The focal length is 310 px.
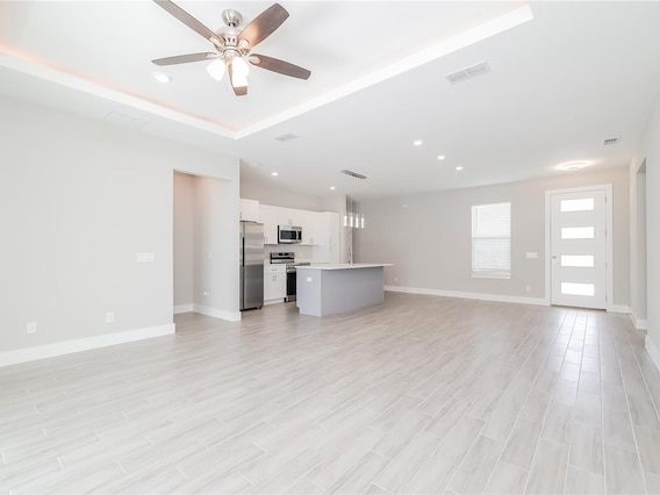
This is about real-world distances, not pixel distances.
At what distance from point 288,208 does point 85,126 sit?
446 centimetres

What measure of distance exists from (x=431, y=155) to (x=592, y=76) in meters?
2.47

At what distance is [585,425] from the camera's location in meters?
2.12

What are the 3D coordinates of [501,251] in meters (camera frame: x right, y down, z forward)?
(4.05, 0.10, 7.32)

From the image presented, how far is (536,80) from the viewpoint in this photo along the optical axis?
2910mm

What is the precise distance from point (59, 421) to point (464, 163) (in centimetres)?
616

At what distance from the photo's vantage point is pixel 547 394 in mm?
2600

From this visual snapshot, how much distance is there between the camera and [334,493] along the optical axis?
1558mm

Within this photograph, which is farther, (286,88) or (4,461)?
(286,88)

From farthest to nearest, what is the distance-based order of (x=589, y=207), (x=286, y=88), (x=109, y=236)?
(x=589, y=207), (x=109, y=236), (x=286, y=88)

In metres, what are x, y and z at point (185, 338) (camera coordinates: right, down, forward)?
(-2.00, 1.27, 4.38)

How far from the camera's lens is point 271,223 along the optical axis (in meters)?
7.36

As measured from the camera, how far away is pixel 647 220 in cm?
361

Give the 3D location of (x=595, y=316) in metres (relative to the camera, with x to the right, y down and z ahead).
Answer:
(4.74, 1.24, 5.51)

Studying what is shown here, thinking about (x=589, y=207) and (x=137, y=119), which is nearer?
(x=137, y=119)

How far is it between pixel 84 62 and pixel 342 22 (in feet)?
8.24

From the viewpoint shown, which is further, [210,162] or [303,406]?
[210,162]

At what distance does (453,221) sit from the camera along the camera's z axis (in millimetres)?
8006

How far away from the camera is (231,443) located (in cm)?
198

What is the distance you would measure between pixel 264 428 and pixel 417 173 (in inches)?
220

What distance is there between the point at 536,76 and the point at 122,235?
16.7ft

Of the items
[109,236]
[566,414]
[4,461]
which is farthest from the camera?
[109,236]

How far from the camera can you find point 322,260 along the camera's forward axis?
8535 millimetres
